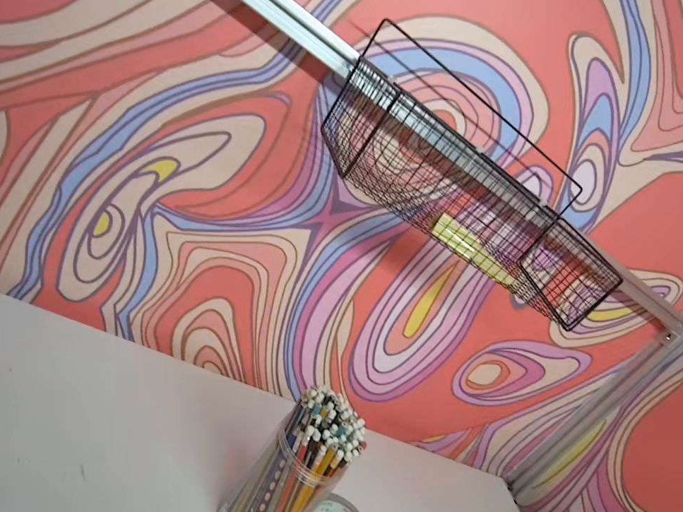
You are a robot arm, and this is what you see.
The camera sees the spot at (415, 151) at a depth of 643 mm.
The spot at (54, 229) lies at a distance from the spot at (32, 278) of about 76 mm.
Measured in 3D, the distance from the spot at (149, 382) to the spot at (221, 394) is 107 mm.
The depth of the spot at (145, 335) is 681 mm.
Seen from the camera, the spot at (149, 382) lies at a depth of 610 mm.
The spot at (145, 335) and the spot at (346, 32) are 469 mm apart.
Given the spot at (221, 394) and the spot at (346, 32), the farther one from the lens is the spot at (221, 394).
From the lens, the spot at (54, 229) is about 592 mm away.
